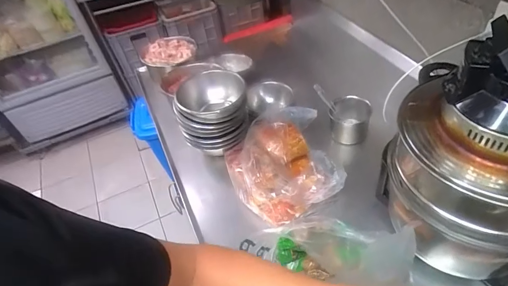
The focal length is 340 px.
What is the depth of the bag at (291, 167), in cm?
80.5
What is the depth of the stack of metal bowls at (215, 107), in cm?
86.4
